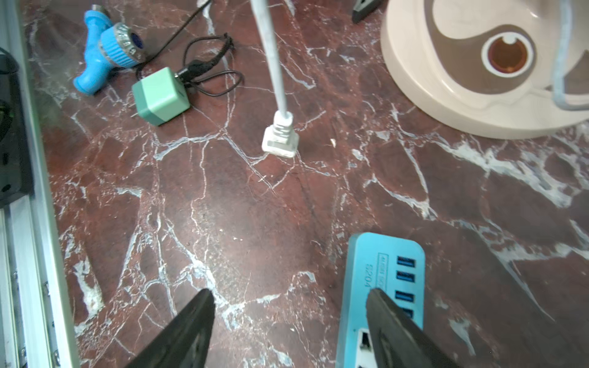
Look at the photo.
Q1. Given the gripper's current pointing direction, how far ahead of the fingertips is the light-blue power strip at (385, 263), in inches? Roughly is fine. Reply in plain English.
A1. The forward distance from the fingertips along the approach axis to the light-blue power strip at (385, 263) is 2 inches.

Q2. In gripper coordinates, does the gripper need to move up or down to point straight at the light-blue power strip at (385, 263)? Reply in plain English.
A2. In the end effector's frame, pointing straight at the light-blue power strip at (385, 263) requires the gripper to move down.

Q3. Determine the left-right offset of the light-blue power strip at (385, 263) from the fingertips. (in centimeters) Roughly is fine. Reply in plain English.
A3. The lateral shift required before the jaws line up with the light-blue power strip at (385, 263) is 7 centimeters to the right.

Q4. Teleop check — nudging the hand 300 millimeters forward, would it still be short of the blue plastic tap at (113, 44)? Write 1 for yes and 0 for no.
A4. 0

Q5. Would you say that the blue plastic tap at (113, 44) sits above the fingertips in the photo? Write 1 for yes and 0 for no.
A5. 1.

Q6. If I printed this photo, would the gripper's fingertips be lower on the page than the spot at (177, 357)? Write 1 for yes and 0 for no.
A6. 0.

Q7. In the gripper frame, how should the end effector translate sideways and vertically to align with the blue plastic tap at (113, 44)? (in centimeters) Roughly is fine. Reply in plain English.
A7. The alignment correction needed for the blue plastic tap at (113, 44) in the end effector's frame is 20 centimeters to the left and 11 centimeters up.

